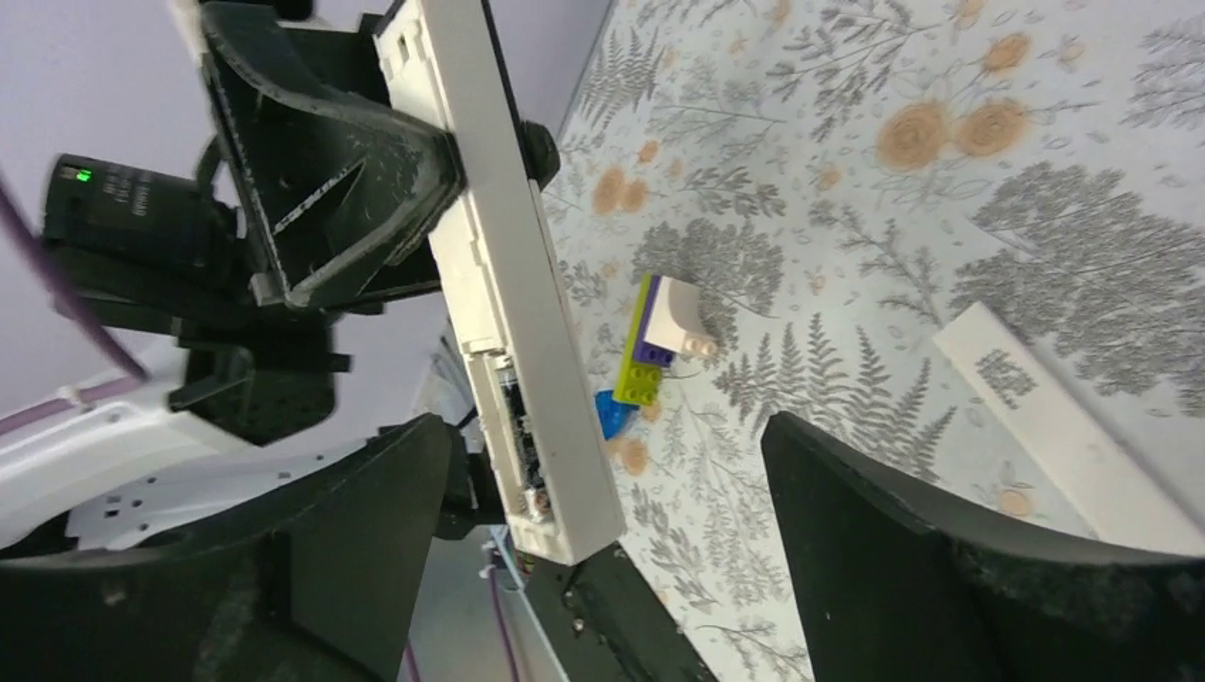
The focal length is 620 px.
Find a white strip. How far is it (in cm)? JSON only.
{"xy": [1136, 517], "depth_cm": 23.8}
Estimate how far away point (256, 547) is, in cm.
7.1
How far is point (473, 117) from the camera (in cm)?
15.2
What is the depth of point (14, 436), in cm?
32.3
